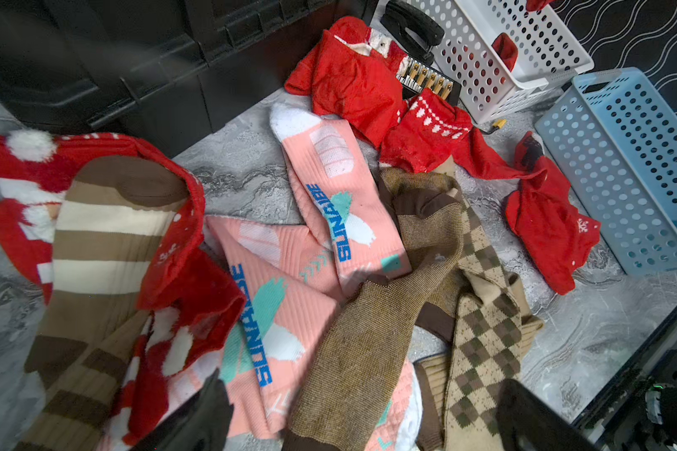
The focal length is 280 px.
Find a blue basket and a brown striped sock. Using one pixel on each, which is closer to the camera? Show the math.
Blue basket: at (637, 206), depth ≈ 38.6 cm
Brown striped sock: at (126, 196), depth ≈ 21.0 cm
Compare the depths: 21.0 < 38.6
Answer: brown striped sock
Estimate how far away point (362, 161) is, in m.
0.329
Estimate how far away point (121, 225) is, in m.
0.223
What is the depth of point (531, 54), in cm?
51.6
